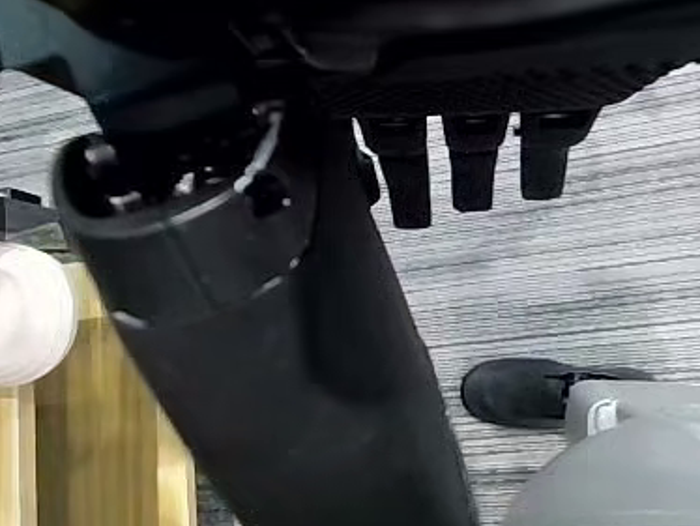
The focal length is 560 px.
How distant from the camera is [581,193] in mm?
570

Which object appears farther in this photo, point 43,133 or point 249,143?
point 43,133

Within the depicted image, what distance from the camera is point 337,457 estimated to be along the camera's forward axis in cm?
7.9

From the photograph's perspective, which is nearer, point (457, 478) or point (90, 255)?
point (90, 255)

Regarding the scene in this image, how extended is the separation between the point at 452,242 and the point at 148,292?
0.559 meters

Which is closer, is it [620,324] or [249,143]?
[249,143]

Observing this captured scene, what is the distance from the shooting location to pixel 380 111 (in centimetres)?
6.8

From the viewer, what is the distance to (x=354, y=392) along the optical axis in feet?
0.247

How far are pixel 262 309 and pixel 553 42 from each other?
41mm

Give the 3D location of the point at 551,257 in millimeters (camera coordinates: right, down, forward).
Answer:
(209, -7, 570)

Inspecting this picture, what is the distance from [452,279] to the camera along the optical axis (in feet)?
1.965

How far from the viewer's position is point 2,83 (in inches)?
32.15

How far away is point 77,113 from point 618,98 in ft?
2.657

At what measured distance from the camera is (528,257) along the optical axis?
577 millimetres

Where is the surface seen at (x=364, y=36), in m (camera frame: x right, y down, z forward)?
(0.001, -0.020, 0.051)

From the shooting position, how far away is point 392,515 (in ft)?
0.291

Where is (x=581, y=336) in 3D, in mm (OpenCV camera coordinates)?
(233, 73, 551)

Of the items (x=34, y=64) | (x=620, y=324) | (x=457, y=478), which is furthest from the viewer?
(x=620, y=324)

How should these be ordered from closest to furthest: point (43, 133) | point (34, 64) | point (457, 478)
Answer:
point (34, 64) → point (457, 478) → point (43, 133)

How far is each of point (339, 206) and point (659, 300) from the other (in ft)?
1.835

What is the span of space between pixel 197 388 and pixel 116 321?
0.040ft

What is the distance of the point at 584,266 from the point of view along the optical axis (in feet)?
1.833

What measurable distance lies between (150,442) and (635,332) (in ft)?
1.564
